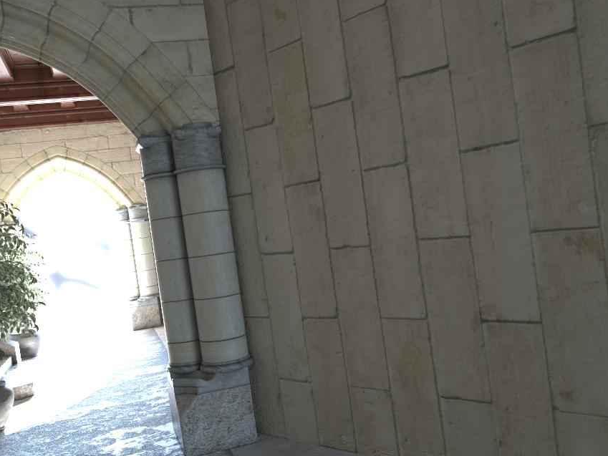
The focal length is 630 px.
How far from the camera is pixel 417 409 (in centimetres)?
281

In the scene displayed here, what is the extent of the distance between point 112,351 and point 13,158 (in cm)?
317

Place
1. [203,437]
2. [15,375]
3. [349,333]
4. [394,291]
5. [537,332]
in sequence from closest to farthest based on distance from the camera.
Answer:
[537,332] < [394,291] < [349,333] < [203,437] < [15,375]

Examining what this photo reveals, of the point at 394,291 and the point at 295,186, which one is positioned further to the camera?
the point at 295,186

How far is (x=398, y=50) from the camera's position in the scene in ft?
8.92

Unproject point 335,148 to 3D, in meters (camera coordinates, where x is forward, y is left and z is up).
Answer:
(3.00, -0.15, 0.37)

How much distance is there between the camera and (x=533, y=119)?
7.71ft

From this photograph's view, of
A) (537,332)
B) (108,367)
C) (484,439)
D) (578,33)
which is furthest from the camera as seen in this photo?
(108,367)

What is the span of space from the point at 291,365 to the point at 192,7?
198cm

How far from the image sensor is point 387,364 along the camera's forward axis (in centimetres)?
291

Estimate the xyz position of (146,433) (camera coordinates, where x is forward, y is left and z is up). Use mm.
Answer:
(3847, 975, -1272)

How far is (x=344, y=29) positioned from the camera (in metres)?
2.90

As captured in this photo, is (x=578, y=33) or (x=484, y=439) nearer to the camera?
(x=578, y=33)

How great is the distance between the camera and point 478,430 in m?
2.61

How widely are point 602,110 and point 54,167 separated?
26.1 feet

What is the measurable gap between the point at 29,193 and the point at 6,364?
129 inches

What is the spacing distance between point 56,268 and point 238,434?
25.8 feet

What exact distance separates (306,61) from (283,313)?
4.23 ft

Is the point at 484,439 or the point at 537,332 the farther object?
the point at 484,439

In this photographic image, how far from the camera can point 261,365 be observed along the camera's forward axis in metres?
3.51

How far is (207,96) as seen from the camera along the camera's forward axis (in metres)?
3.44

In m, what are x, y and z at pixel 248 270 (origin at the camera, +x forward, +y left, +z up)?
(3.51, 0.31, -0.24)

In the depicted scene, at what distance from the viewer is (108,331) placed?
9.07 m
